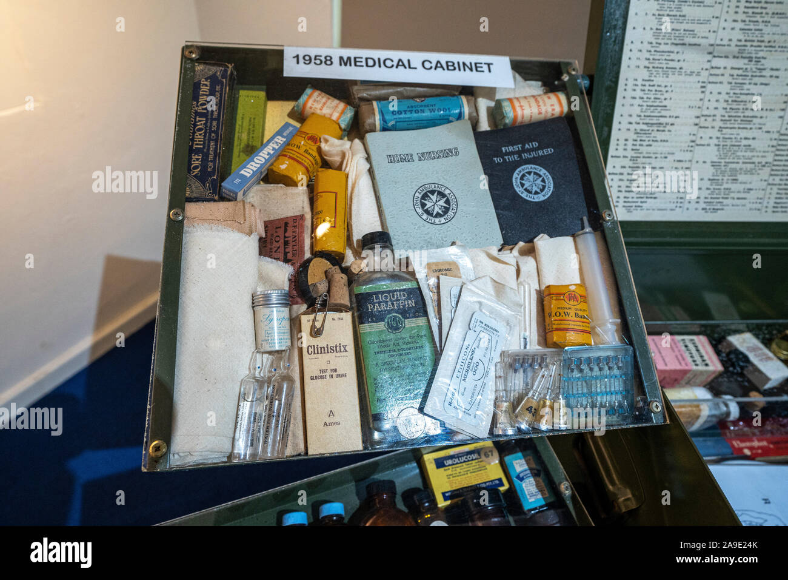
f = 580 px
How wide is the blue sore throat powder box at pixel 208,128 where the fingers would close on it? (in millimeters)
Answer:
36
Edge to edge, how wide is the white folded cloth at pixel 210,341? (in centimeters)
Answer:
6.6
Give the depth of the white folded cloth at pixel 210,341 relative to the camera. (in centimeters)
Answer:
49.9
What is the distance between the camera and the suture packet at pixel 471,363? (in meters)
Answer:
0.517
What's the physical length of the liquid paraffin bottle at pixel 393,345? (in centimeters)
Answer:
18.6
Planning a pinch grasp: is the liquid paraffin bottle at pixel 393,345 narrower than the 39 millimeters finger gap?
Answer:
No.
